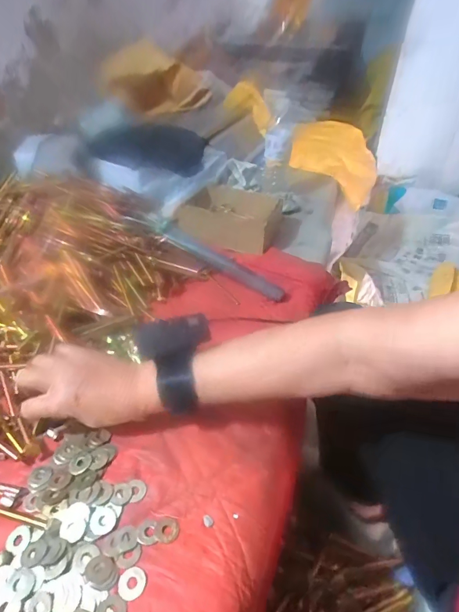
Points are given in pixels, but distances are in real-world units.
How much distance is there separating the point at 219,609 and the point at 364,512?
19.22 inches

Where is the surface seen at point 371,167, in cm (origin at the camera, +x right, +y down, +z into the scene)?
(47.0, -45.9, 124.2)

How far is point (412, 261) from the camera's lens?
1.527m

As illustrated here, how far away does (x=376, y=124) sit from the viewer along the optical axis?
7.407 ft

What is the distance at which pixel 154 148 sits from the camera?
82.7cm

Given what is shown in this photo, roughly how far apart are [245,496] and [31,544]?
19.0 centimetres

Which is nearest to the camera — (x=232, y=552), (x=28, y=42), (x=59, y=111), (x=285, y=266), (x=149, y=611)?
(x=149, y=611)

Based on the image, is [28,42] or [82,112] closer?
[28,42]

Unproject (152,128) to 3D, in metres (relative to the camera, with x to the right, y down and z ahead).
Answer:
(-0.165, -0.380, 0.804)

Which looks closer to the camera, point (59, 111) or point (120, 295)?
point (120, 295)

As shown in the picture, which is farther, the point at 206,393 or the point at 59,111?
the point at 59,111

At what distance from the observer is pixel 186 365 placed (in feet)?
1.207

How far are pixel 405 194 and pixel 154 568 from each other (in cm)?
174.8

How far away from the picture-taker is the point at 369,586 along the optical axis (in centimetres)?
61.1

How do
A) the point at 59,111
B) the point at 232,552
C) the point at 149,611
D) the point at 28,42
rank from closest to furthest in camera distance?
the point at 149,611
the point at 232,552
the point at 28,42
the point at 59,111

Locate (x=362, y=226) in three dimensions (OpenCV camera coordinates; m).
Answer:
(0.558, -0.336, 1.577)

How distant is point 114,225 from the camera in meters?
0.611

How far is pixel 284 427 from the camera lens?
0.405m

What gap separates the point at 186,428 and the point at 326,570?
42.4cm

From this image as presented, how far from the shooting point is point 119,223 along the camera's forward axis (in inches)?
24.32

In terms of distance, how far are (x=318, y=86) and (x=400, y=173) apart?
2.181ft

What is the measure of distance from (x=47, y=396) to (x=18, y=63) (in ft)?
3.786

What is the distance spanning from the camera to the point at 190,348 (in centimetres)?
36.8
